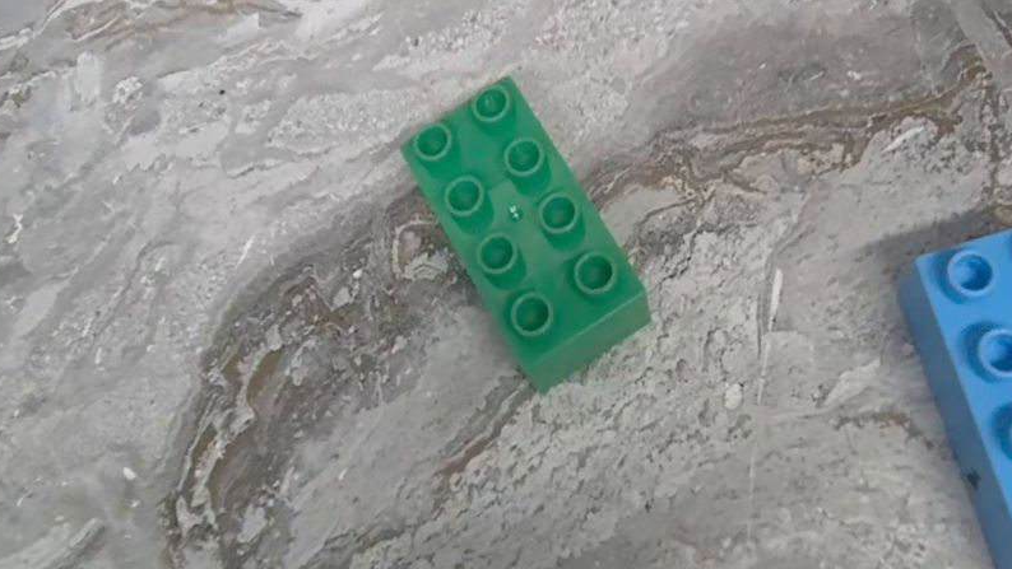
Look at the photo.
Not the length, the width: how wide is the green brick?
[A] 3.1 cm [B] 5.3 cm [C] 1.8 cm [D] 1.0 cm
[A]
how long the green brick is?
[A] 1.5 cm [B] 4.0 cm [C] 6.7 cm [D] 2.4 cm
[C]
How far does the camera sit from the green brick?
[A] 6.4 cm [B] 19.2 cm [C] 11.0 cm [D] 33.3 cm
[B]
